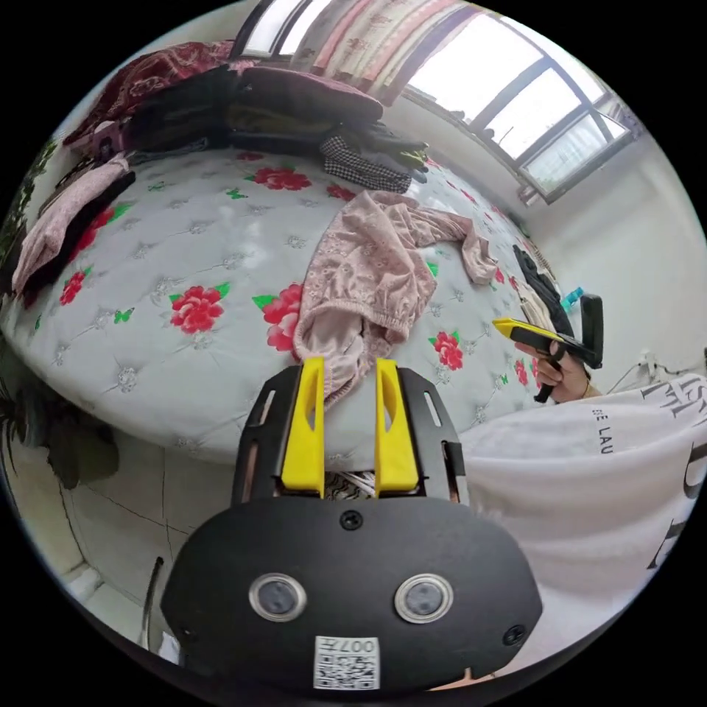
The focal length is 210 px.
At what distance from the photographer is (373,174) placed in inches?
17.77

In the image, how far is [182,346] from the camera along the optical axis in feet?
0.682

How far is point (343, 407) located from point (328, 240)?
0.301 m

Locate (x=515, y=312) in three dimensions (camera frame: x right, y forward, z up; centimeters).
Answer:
(57.6, 60.3, 16.8)

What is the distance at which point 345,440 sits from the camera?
0.846 ft

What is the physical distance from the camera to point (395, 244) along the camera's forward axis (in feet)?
1.095

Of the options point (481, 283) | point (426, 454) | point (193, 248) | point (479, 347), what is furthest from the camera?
point (481, 283)

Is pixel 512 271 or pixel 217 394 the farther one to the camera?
pixel 512 271

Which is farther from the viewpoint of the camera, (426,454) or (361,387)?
(361,387)

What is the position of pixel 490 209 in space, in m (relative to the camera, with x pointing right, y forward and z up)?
(1.000, 1.094, 1.108)

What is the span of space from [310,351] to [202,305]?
0.556ft

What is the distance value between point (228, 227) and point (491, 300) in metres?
0.686

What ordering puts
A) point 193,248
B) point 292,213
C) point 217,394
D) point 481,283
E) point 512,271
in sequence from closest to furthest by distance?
point 217,394 → point 193,248 → point 292,213 → point 481,283 → point 512,271

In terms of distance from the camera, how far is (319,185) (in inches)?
16.21

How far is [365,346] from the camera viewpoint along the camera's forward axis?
29.7 centimetres

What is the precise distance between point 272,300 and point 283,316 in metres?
0.032

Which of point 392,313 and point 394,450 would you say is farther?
point 392,313

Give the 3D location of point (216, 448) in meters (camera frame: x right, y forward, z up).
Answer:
(-0.166, 0.200, -0.106)

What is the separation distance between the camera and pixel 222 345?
0.231 meters

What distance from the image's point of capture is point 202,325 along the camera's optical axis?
0.745 ft

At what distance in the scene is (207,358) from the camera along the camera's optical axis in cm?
21.8

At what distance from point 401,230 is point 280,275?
277 mm

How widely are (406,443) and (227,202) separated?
19.84 inches
